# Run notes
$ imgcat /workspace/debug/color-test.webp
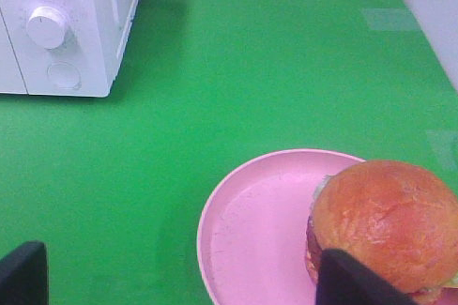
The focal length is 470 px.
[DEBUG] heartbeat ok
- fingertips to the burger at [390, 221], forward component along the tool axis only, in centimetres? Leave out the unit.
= 15.3
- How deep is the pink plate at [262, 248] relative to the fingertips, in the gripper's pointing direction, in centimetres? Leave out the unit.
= 24.9
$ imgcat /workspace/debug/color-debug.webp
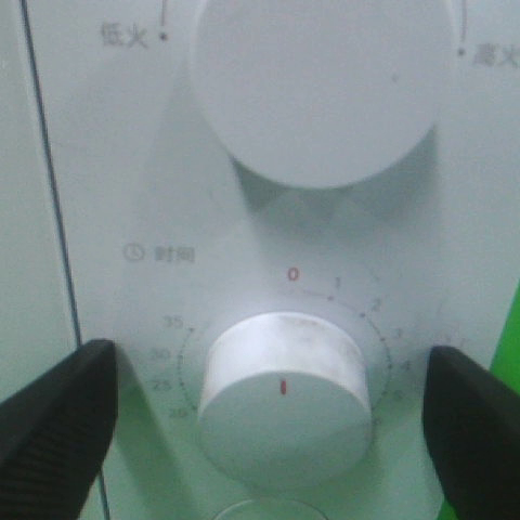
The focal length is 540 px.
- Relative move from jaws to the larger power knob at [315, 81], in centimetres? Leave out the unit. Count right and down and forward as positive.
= (+0.5, -6.6, -2.3)
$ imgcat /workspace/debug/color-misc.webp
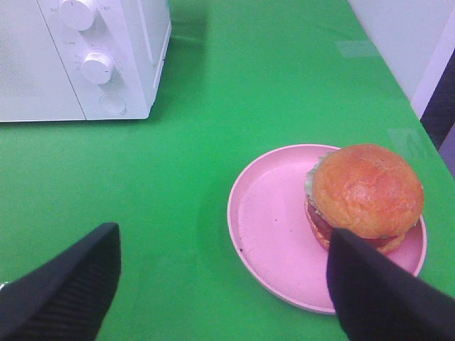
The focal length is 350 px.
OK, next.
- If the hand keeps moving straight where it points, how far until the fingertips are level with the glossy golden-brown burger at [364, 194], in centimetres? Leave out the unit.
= 17.3
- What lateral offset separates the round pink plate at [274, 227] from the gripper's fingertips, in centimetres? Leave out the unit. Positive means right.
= +5.6
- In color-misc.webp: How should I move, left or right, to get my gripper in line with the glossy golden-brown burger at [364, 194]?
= right
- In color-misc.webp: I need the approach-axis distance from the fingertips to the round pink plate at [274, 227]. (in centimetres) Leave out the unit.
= 23.8
